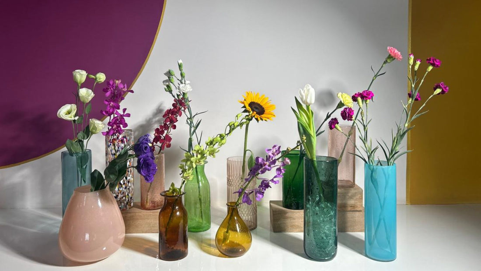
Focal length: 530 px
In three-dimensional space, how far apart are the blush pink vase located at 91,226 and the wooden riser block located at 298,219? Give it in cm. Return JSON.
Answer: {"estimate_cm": 56}
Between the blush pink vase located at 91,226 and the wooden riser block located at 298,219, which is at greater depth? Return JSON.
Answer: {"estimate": "wooden riser block"}
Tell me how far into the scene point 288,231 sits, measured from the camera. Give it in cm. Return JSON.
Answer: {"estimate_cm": 150}
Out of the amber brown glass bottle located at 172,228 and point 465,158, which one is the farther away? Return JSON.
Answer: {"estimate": "point 465,158"}
